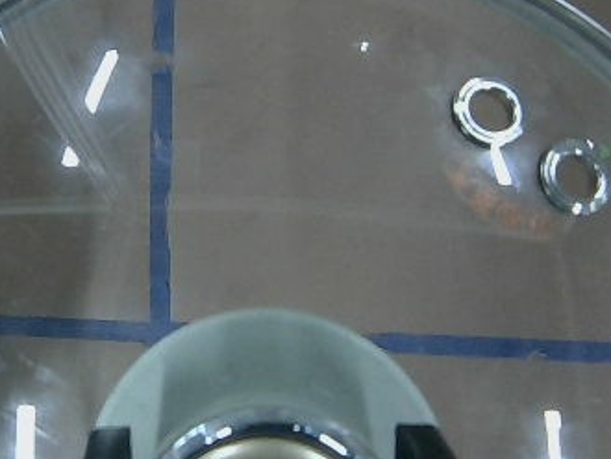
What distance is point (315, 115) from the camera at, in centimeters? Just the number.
38.3
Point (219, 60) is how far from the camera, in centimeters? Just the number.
37.6
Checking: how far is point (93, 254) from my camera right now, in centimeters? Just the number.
40.7
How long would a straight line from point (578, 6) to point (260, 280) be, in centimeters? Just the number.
19.2
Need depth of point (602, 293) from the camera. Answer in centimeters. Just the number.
41.0
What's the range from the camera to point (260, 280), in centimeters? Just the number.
41.3
